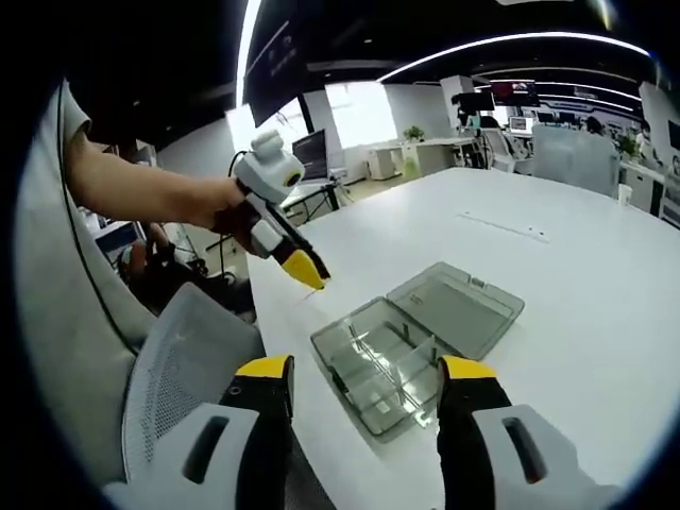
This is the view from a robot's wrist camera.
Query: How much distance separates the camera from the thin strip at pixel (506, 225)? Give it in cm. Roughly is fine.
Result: Roughly 47 cm.
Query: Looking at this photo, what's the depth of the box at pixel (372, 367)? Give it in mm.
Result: Somewhere near 264 mm.
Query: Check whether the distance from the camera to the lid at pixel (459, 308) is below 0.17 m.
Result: No
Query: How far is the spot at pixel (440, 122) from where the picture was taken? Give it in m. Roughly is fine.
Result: About 4.89 m from the camera.
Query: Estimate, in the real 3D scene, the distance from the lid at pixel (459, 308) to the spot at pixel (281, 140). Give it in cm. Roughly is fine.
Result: Estimated: 31 cm.
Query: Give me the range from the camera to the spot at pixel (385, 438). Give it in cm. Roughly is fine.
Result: Depth: 18 cm.
